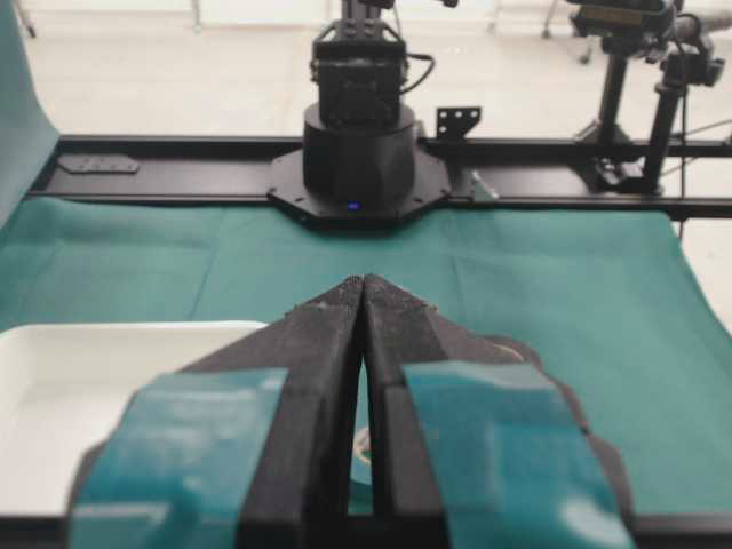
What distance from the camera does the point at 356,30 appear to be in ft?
2.448

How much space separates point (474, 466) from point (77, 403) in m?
0.521

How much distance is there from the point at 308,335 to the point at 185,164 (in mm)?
839

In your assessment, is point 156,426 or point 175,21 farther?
point 175,21

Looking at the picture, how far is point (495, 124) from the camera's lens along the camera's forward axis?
3081mm

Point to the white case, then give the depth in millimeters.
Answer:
(69, 390), 563 millimeters

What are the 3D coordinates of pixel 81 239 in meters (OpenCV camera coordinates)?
(-0.287, -0.031, 0.761)

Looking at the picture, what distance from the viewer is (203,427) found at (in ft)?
0.275

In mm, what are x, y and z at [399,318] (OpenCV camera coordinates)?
(8, 9, 130)

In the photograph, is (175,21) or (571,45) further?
(175,21)

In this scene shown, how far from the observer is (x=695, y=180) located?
930mm

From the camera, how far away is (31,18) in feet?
14.893

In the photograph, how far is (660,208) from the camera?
2.744 feet

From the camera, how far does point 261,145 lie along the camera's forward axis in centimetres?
93.3

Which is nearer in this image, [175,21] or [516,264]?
[516,264]

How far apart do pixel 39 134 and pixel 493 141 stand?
0.575m

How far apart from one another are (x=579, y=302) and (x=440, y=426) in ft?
2.023

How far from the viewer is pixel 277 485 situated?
0.085 metres
